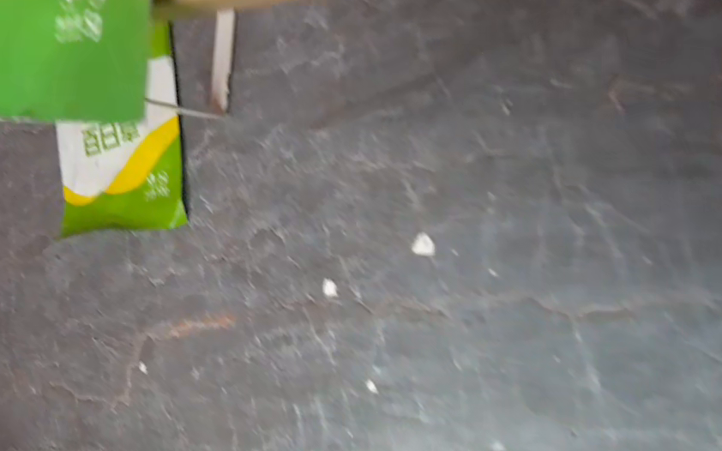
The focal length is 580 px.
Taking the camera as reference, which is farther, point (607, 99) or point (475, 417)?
point (475, 417)

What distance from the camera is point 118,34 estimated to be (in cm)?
11.1

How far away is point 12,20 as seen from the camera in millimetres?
132

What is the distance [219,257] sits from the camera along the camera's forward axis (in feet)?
1.024

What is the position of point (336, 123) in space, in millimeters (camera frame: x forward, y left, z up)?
(278, 14, 45)

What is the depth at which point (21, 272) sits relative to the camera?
41.0cm

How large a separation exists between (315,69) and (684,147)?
142 mm

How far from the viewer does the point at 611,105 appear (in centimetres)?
23.1

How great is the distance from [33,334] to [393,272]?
30.0 cm

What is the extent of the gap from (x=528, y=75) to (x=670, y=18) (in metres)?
0.042

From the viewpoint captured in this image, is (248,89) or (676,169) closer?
(676,169)

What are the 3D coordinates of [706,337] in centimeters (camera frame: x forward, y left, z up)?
(22.2, -9.9, -3.1)

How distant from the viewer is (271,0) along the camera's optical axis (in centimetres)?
10.7

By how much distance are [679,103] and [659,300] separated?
0.059 meters

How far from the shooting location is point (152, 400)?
1.106 feet

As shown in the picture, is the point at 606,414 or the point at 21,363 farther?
the point at 21,363

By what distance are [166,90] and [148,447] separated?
204 millimetres

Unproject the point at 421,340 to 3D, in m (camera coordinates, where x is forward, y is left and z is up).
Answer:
(0.262, -0.021, -0.044)

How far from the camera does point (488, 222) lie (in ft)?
0.820

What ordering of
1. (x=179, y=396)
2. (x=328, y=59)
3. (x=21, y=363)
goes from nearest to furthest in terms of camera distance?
(x=328, y=59) < (x=179, y=396) < (x=21, y=363)

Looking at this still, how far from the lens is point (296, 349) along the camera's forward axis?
290 millimetres

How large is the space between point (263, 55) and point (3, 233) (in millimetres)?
289

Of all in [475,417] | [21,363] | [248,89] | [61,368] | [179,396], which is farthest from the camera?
[21,363]
